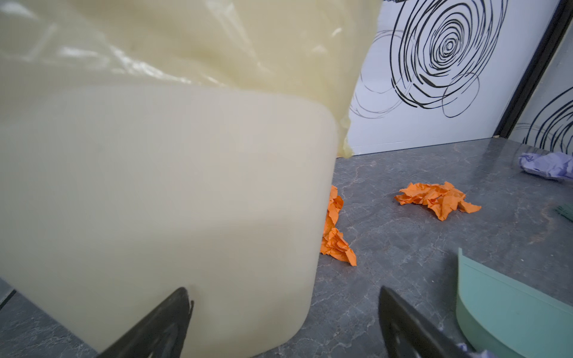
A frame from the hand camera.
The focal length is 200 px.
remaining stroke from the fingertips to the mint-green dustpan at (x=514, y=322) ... 2.3in
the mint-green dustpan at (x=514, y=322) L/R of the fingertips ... Right
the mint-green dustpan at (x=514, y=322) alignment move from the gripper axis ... 9.3in right; 4.9in down
